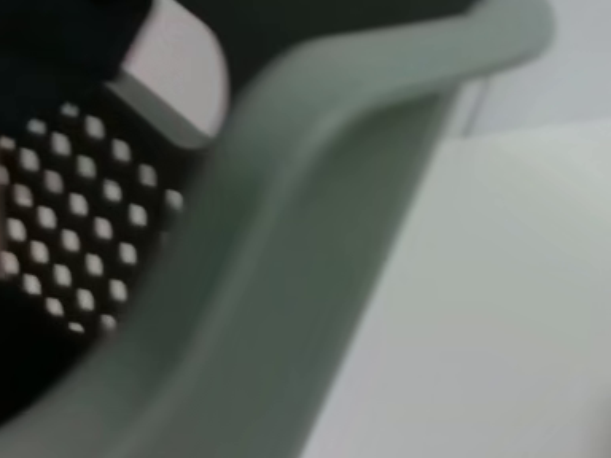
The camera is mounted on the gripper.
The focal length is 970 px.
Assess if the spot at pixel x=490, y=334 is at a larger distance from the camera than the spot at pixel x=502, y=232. no
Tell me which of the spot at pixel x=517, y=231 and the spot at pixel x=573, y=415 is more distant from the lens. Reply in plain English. The spot at pixel x=517, y=231 is more distant.
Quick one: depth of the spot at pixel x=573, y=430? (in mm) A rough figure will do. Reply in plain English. About 425 mm from the camera.
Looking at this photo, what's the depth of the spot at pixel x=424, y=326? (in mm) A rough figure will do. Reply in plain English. Maybe 454 mm.
